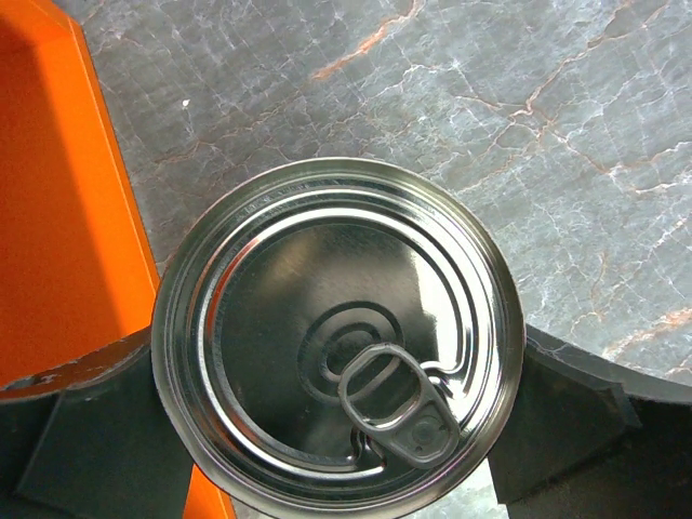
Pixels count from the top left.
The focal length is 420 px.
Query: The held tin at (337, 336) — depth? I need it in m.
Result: Around 0.099 m.
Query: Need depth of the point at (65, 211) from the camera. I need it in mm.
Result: Maybe 255 mm.
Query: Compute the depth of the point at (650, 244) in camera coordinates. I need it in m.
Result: The camera is 0.264 m from the point at (650, 244).
